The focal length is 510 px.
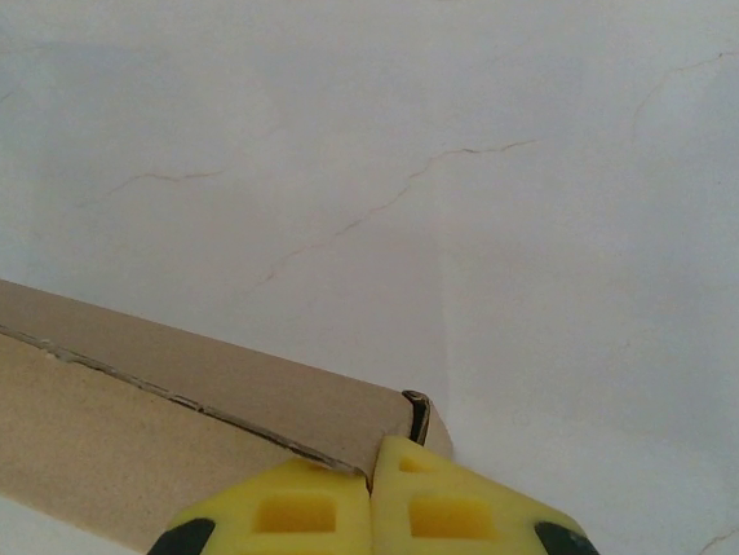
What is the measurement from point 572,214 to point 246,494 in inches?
11.58

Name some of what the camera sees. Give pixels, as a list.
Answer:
- paper box (187, 400)

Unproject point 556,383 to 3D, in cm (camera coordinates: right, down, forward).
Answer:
(10.0, 5.7, 27.0)

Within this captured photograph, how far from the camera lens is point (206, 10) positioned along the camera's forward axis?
0.495 meters

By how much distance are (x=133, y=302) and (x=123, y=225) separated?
0.070 m

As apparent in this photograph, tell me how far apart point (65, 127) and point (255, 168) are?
0.667 ft

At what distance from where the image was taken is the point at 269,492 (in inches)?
2.80

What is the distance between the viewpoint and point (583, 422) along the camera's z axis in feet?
0.848

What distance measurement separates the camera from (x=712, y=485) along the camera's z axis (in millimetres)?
236

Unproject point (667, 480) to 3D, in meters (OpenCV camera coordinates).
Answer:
(0.142, 0.097, 0.240)

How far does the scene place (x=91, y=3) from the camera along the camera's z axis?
1.773 ft

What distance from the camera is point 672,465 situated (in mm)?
242

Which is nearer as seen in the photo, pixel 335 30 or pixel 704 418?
pixel 704 418

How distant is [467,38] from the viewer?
0.409m

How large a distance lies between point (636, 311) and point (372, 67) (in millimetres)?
272

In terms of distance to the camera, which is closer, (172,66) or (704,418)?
(704,418)

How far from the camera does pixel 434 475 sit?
0.251 ft

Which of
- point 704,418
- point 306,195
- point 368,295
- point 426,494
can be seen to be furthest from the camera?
point 306,195
